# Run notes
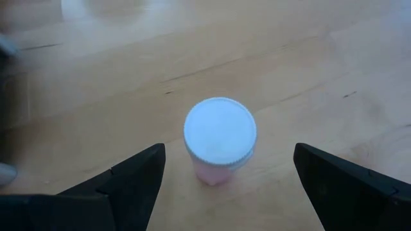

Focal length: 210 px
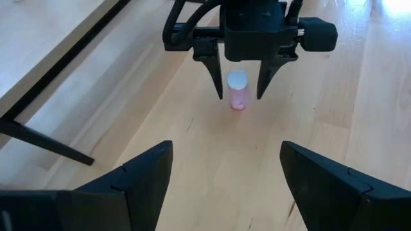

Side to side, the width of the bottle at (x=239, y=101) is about 23 millimetres.
